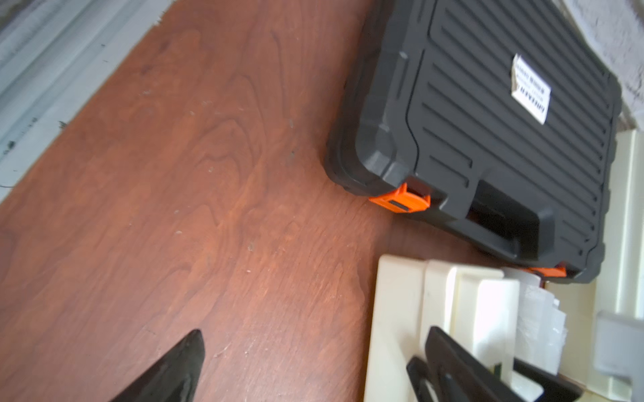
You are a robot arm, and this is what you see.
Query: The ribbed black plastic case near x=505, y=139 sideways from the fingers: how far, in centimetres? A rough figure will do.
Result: right by 18 cm
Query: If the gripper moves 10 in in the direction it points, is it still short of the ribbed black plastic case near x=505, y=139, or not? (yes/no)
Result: no
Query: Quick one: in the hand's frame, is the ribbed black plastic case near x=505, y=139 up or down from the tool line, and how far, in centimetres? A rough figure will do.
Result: up by 4 cm
